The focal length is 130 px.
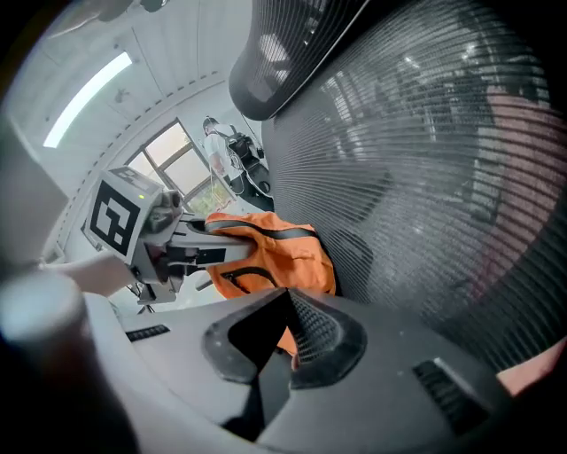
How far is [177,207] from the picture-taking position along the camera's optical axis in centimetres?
15.1

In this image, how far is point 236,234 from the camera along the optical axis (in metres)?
0.173

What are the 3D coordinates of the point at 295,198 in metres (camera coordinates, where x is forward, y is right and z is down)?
(0.286, 0.019, -0.052)

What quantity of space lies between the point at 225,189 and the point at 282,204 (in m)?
2.994

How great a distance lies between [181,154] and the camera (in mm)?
2208

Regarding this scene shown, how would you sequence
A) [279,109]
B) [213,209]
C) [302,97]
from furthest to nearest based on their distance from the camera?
[213,209], [279,109], [302,97]

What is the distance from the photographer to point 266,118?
246 mm

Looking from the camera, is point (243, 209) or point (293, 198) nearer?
point (293, 198)

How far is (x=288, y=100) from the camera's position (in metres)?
0.183

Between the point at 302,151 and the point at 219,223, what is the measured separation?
0.178 m

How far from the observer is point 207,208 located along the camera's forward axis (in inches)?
110.48

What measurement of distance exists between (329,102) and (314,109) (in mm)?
28

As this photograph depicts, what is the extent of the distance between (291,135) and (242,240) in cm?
20.5

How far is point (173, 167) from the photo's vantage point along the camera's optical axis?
7.224 ft

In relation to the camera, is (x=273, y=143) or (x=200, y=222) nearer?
(x=200, y=222)

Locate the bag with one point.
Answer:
(292, 256)

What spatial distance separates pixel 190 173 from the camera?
2429 mm

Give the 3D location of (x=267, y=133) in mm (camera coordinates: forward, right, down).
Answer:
(307, -48, -229)
